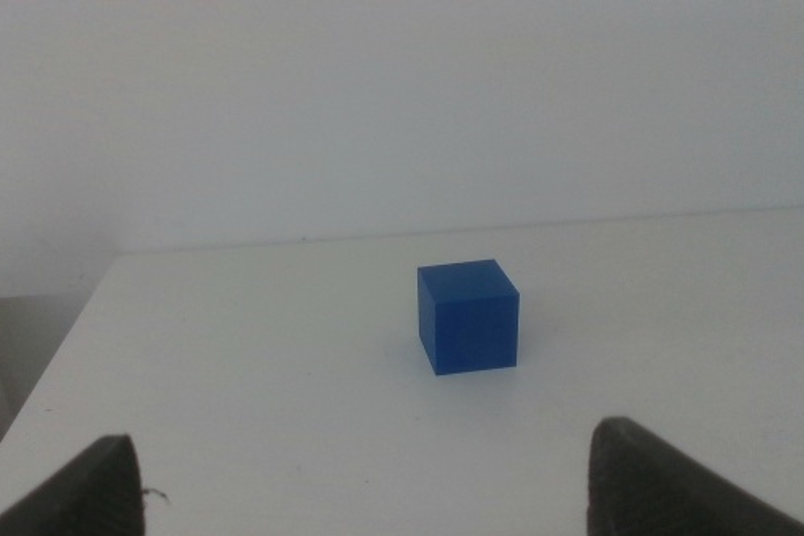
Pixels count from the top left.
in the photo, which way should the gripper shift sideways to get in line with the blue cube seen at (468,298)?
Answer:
right
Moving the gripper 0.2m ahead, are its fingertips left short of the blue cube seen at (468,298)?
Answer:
Yes
